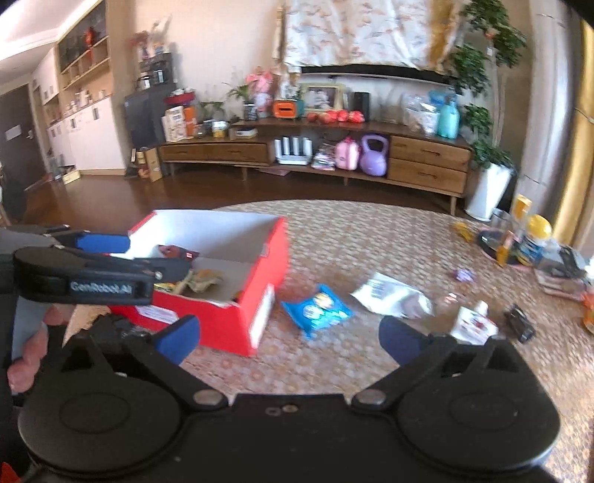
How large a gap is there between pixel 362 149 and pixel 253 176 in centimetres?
93.6

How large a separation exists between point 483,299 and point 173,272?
48.8 centimetres

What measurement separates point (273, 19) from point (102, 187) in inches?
97.47

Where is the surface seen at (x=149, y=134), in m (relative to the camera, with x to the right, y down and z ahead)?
(-1.353, -1.138, 2.227)

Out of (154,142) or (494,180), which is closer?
(494,180)

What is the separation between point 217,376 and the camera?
33.7 cm

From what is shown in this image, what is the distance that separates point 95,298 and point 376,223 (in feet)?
1.980

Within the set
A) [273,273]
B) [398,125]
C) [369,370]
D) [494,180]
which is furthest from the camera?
[398,125]

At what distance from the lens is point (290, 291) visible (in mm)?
465

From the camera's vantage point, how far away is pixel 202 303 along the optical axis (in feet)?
0.977

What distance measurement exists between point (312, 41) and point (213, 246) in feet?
5.829

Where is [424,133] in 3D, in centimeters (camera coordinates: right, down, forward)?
(81.0, -72.6, 143.3)

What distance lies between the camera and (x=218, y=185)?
211.8cm

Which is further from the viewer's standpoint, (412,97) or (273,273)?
(412,97)

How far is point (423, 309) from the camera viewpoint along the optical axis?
1.213ft

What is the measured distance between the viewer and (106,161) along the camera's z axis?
273.0 centimetres

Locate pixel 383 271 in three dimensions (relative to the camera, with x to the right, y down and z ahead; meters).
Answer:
(0.169, 0.034, 0.489)

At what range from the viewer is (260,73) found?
72.16 inches

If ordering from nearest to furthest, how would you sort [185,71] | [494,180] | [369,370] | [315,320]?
1. [369,370]
2. [315,320]
3. [494,180]
4. [185,71]

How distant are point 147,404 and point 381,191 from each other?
6.450ft

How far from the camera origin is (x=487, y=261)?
0.488m

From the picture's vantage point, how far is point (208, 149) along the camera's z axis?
81.34 inches

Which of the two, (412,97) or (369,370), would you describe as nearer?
(369,370)
